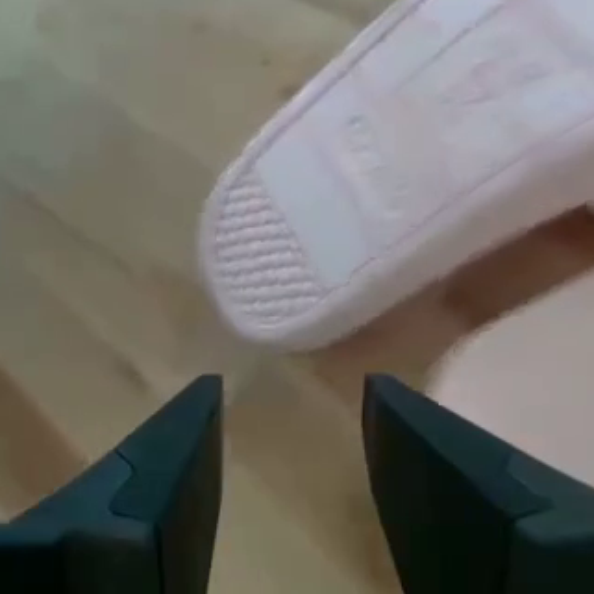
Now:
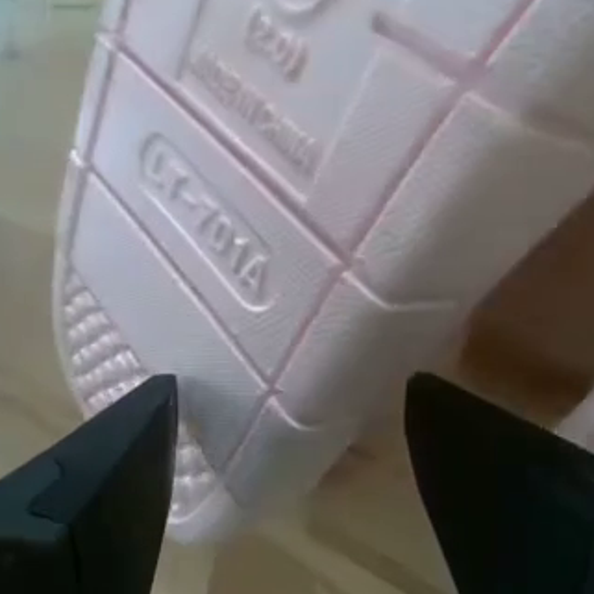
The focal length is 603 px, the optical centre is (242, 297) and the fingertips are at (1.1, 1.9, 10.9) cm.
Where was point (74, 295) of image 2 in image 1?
[243, 186]
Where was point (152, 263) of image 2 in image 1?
[330, 179]
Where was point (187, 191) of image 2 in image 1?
[366, 152]
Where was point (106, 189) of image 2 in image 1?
[307, 133]
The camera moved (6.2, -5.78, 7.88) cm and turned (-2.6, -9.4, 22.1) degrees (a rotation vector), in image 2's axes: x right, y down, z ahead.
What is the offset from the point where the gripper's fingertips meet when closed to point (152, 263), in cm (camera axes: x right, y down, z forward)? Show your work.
In image 1: (330, 179)
Lens distortion: small
With the camera's turn undone = (330, 179) rotated by (2.6, 9.4, -22.1) degrees = (374, 102)
Shift in x = 374 - 152 = 222 px
Pixels from centre = 374 - 242 = 132 px
Depth = (focal length × move right - pixels from centre × move ahead) / shift = (603 × 6.2 - 132 × 7.88) / 222 = (3738.6 - 1040.16) / 222 = 2698.44 / 222 = 12.2 cm
Right of the camera = (x - centre x) × depth / focal length = (152 - 242) × 12.2 / 603 = -1.8 cm
Down from the camera = (y - centre y) × depth / focal length = (263 - 297) × 12.2 / 603 = -0.7 cm
Offset = (right, down, depth) - fingertips = (-1.8, -0.7, 12.2) - (1.1, 1.9, 10.9) = (-2.9, -2.6, 1.3) cm
If I closed now, would that point be between the fingertips? no
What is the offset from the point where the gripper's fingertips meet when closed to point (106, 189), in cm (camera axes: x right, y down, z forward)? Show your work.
In image 1: (307, 133)
Lens distortion: small
With the camera's turn undone = (307, 133) rotated by (2.6, 9.4, -22.1) degrees = (333, 67)
Shift in x = 333 - 106 = 227 px
Pixels from centre = 333 - 242 = 91 px
Depth = (focal length × move right - pixels from centre × move ahead) / shift = (603 × 6.2 - 91 × 7.88) / 227 = (3738.6 - 717.08) / 227 = 3021.52 / 227 = 13.3 cm
Right of the camera = (x - centre x) × depth / focal length = (106 - 242) × 13.3 / 603 = -3.0 cm
Down from the camera = (y - centre y) × depth / focal length = (189 - 297) × 13.3 / 603 = -2.4 cm
Offset = (right, down, depth) - fingertips = (-3.0, -2.4, 13.3) - (1.1, 1.9, 10.9) = (-4.1, -4.3, 2.4) cm
If I closed now, would that point be between the fingertips? no
